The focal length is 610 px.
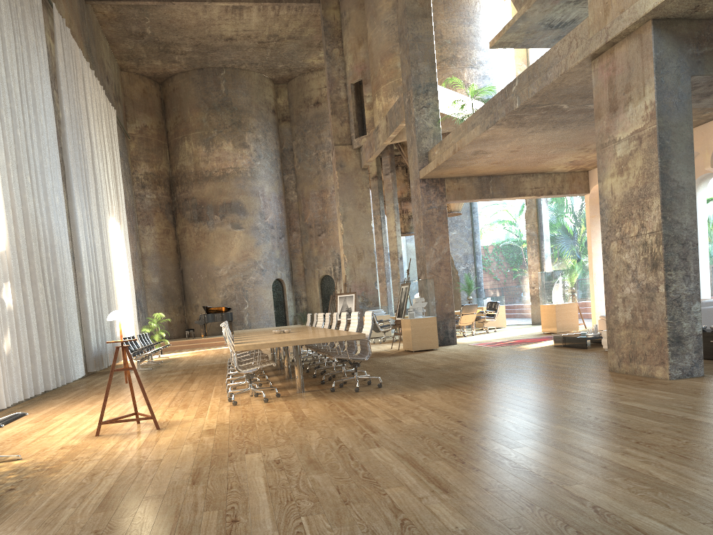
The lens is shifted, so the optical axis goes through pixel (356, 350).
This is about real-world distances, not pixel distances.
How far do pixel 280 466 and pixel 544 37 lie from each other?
1151 centimetres

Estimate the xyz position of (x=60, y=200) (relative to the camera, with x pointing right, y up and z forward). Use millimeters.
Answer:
(-6335, 3213, 13114)

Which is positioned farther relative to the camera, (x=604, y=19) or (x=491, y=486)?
(x=604, y=19)

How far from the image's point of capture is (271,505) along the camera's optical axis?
3569 mm

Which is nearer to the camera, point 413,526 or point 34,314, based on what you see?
point 413,526

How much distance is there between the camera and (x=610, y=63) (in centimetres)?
718

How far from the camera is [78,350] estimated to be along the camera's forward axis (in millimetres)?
13385

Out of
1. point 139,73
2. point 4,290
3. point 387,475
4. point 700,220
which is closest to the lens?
point 387,475

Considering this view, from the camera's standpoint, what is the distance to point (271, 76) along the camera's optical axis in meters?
27.2

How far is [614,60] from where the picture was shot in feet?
23.3

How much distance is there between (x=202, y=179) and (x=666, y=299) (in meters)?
22.8

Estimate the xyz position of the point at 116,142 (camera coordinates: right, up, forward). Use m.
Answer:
(-8.29, 7.18, 21.15)

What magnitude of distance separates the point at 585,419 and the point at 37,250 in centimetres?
1003

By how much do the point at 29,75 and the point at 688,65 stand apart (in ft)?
37.2

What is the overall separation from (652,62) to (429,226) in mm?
7698

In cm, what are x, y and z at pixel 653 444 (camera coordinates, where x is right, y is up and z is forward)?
(203, -64, 418)

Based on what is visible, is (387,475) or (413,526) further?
(387,475)

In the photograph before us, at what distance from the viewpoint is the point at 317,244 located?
27.9 meters

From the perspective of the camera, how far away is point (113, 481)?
4426 mm

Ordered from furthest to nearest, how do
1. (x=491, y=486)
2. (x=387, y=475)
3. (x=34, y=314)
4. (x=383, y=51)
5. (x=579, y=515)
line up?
(x=383, y=51) > (x=34, y=314) > (x=387, y=475) > (x=491, y=486) > (x=579, y=515)

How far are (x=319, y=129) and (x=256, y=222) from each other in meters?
5.07

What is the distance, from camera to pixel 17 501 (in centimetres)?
413

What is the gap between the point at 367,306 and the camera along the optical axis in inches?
828
